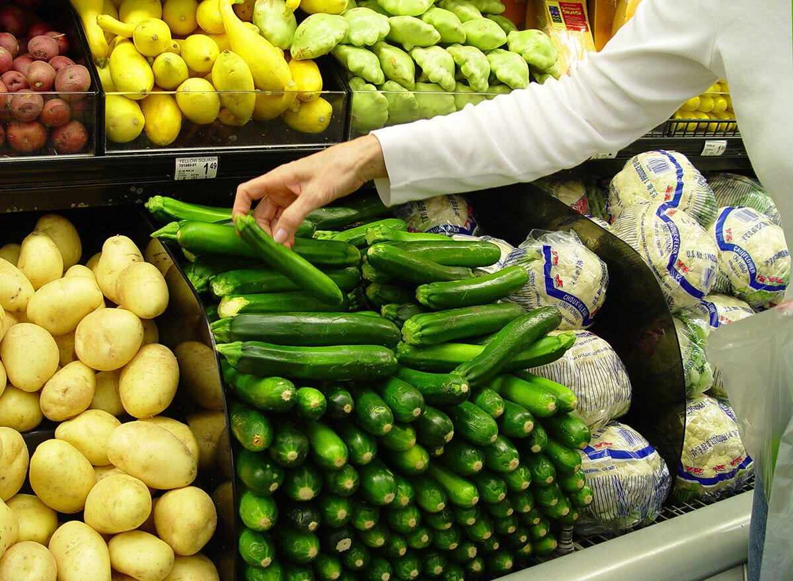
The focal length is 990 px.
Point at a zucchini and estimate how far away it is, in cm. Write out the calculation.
Pixel: (308, 328)
Opposite edges: (209, 327), (398, 330)
Span in pixels = √((398 - 209)² + (330 - 327)²) = 189 px
Real span ≈ 19.3 cm
Distance from the camera = focal length × real span / span in pixels = 990 × 19.3 / 189 = 101.1 cm
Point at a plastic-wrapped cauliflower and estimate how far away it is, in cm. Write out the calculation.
Pixel: (671, 250)
Opposite edges: (633, 205), (707, 293)
Span in pixels = √((707 - 633)² + (293 - 205)²) = 115 px
Real span ≈ 15.3 cm
Distance from the camera = focal length × real span / span in pixels = 990 × 15.3 / 115 = 131.7 cm
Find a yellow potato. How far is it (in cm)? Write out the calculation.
Pixel: (151, 455)
Opposite edges: (110, 435), (195, 476)
Span in pixels = √((195 - 110)² + (476 - 435)²) = 94 px
Real span ≈ 9.2 cm
Distance from the camera = focal length × real span / span in pixels = 990 × 9.2 / 94 = 96.9 cm
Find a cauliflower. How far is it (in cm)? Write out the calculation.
Pixel: (662, 185)
Opposite edges: (613, 178), (712, 193)
Span in pixels = √((712 - 613)² + (193 - 178)²) = 100 px
Real span ≈ 14.7 cm
Distance from the camera = focal length × real span / span in pixels = 990 × 14.7 / 100 = 145.5 cm
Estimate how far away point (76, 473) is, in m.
0.950
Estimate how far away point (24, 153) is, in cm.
100.8
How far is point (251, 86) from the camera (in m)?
1.113
